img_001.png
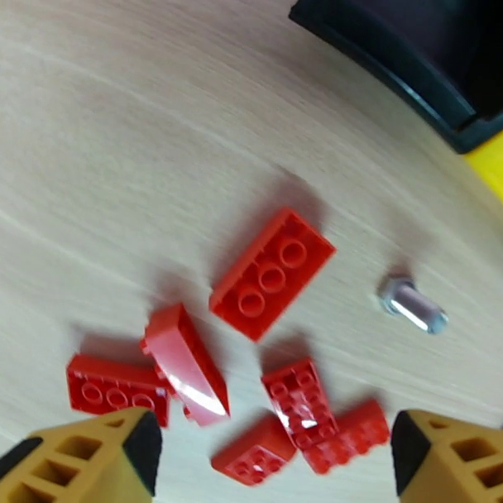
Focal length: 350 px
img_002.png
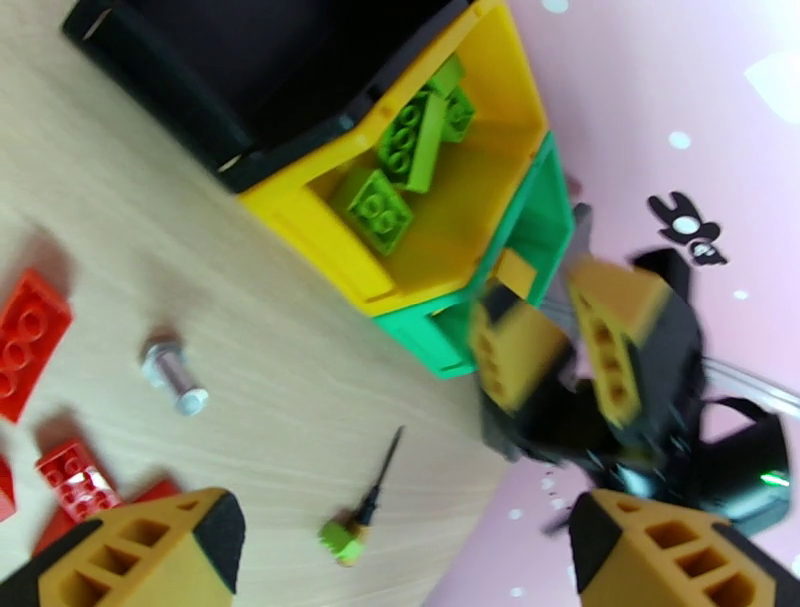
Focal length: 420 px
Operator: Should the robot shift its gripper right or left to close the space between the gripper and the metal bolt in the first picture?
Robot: right
